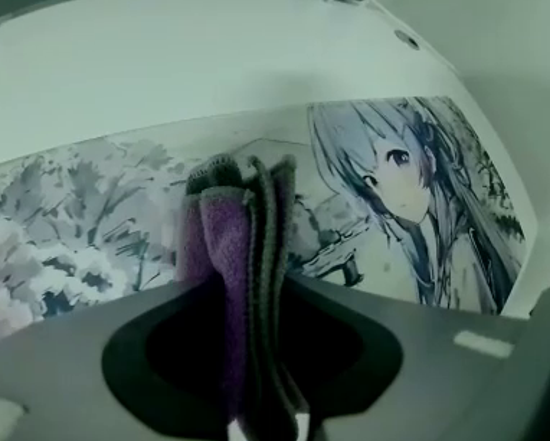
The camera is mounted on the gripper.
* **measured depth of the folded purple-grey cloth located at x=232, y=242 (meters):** 0.09
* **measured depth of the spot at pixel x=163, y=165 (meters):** 0.13
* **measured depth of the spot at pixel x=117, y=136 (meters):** 0.12
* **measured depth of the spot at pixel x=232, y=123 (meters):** 0.16
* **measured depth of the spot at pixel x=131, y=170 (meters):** 0.12
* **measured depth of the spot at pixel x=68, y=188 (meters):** 0.11
